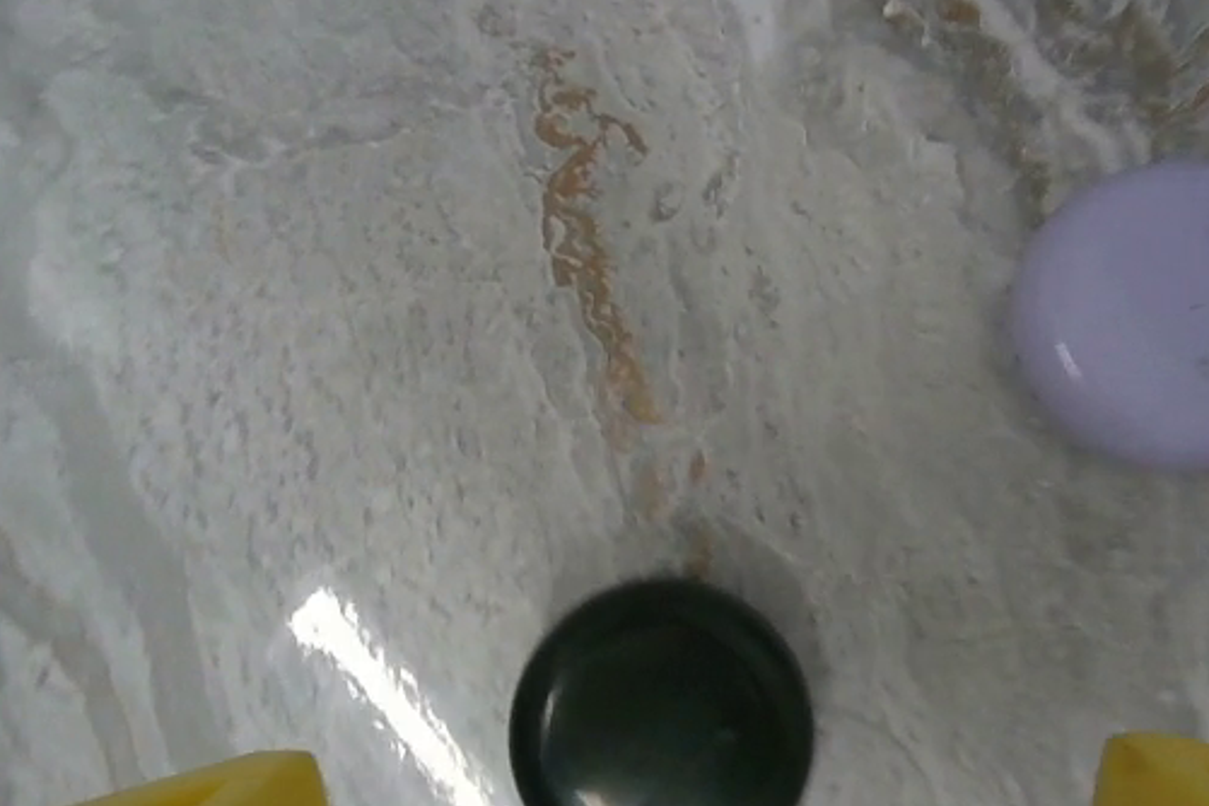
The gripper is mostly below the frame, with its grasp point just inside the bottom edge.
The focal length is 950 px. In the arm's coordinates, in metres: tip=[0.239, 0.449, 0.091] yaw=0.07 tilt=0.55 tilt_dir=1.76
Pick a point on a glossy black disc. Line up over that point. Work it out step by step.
Glossy black disc: pixel (662, 734)
Going straight down, the gripper lands at: (735, 695)
Gap right in the image ≈ -0.011 m
Gap up in the image ≈ -0.005 m
Image right, in the arm's axes = (cos(yaw), sin(yaw)) = (cos(0.07), sin(0.07)) = (0.998, 0.070)
Image up, in the arm's axes = (-sin(yaw), cos(yaw)) = (-0.070, 0.998)
Move = gap right * image right + gap up * image up = -0.011 * (0.998, 0.070) + (-0.005) * (-0.070, 0.998) = (-0.011, -0.006) m
New position = tip + move = (0.239, 0.449) + (-0.011, -0.006) = (0.228, 0.443) m
Length of the move = sqrt((-0.011)^2 + (-0.006)^2) = 0.013 m
Lined up already (within 0.02 m)? 0.013 < 0.02, so yes
